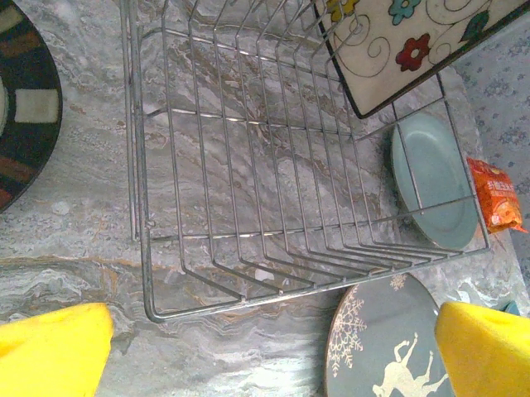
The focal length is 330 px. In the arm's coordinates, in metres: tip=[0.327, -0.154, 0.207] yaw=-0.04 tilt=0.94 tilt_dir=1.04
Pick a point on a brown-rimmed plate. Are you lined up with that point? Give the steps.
Brown-rimmed plate: at (25, 107)
Where the gripper would land if it went straight down: (136, 318)
Offset right in the image ≈ -0.098 m
Offset up in the image ≈ 0.137 m
Image right, in the arm's axes = (cos(yaw), sin(yaw)) = (cos(-0.04), sin(-0.04)) = (0.999, -0.040)
Image up, in the arm's axes = (-sin(yaw), cos(yaw)) = (0.040, 0.999)
Move = offset right × image right + offset up × image up = -0.098 × (0.999, -0.040) + 0.137 × (0.040, 0.999) = (-0.092, 0.141) m
Target = tip + move = (0.327, -0.154) + (-0.092, 0.141) = (0.235, -0.013) m
Distance to move = √((-0.092)² + 0.141²) = 0.168 m
Lined up (within 0.02 m)? 0.168 ≥ 0.02, so no
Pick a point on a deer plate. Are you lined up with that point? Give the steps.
Deer plate: at (385, 348)
Where the gripper would land if it went straight down: (136, 318)
Offset right in the image ≈ 0.272 m
Offset up in the image ≈ -0.032 m
Image right, in the arm's axes = (cos(yaw), sin(yaw)) = (cos(-0.04), sin(-0.04)) = (0.999, -0.040)
Image up, in the arm's axes = (-sin(yaw), cos(yaw)) = (0.040, 0.999)
Move = offset right × image right + offset up × image up = 0.272 × (0.999, -0.040) + (-0.032) × (0.040, 0.999) = (0.270, -0.043) m
Target = tip + move = (0.327, -0.154) + (0.270, -0.043) = (0.597, -0.197) m
Distance to move = √(0.270² + (-0.043)²) = 0.273 m
Lined up (within 0.02 m)? 0.273 ≥ 0.02, so no
